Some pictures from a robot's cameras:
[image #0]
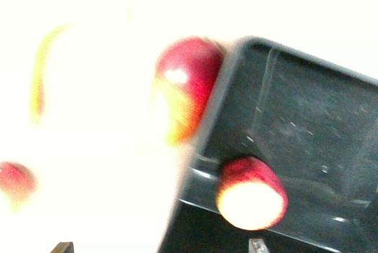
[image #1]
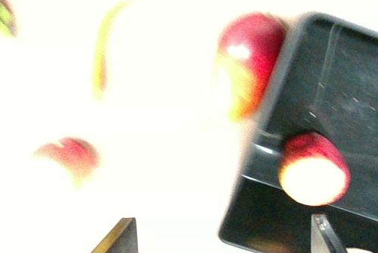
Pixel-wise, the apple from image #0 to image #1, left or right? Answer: right
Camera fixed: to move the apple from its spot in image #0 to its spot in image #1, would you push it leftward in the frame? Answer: no
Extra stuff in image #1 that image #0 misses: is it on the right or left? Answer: left
